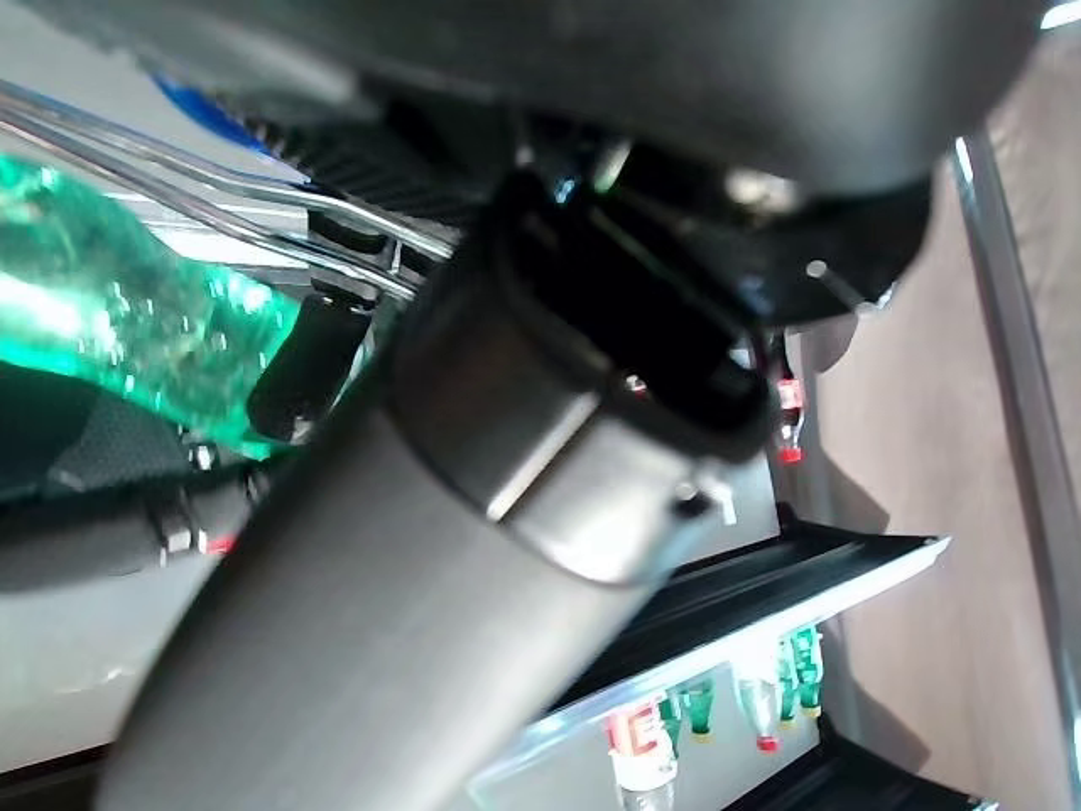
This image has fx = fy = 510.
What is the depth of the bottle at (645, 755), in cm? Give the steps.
Real size ≈ 6.5 cm
Endpoints: (613, 761), (673, 750)
Size in the image = √((673 − 613)² + (761 − 750)²) = 61 px
Depth = focal length × real size / size in the image = 510 × 6.5 / 61 = 54.3 cm
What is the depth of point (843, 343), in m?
1.097
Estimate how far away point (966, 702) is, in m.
0.961
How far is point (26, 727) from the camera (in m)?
0.462
